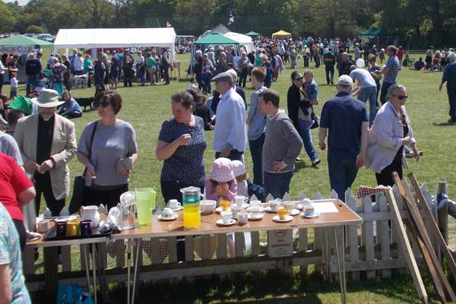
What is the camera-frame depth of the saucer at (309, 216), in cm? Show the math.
Edge pixels: (299, 215), (319, 215)
Actual size parallel to the image plane ≈ 15.2 cm
Apparent size = 319 - 299 = 20 px
Focal length ≈ 580 px
Distance = focal length · actual size / apparent size = 580 · 15.2 / 20 = 440.8 cm
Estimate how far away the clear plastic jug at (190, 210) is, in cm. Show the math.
Edge pixels: (190, 186), (193, 228)
Actual size parallel to the image plane ≈ 30.6 cm
Apparent size = √((193 - 190)² + (228 - 186)²) = 42 px
Distance = focal length · actual size / apparent size = 580 · 30.6 / 42 = 422.6 cm
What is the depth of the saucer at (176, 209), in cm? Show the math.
Edge pixels: (167, 207), (182, 207)
Actual size parallel to the image plane ≈ 12.2 cm
Apparent size = 182 - 167 = 15 px
Distance = focal length · actual size / apparent size = 580 · 12.2 / 15 = 471.7 cm
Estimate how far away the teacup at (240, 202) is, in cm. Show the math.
Edge pixels: (234, 201), (247, 201)
Actual size parallel to the image plane ≈ 10.5 cm
Apparent size = 247 - 234 = 13 px
Distance = focal length · actual size / apparent size = 580 · 10.5 / 13 = 468.5 cm
